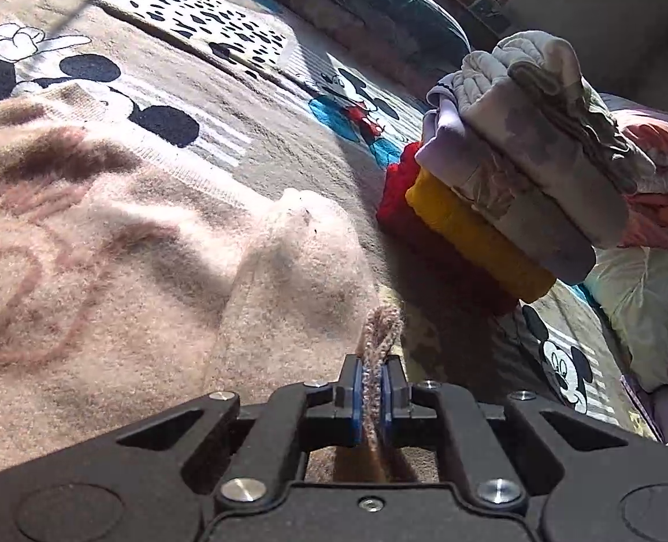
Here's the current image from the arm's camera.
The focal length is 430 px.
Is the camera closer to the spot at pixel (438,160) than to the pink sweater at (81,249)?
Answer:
no
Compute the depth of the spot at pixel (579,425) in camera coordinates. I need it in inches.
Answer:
2.9 in
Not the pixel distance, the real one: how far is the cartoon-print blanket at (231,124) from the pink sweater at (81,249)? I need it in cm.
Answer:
23.3 cm
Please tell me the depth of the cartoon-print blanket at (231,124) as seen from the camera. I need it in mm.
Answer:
388 mm
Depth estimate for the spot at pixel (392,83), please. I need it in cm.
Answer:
99.3 cm
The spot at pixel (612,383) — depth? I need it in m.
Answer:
0.578 m
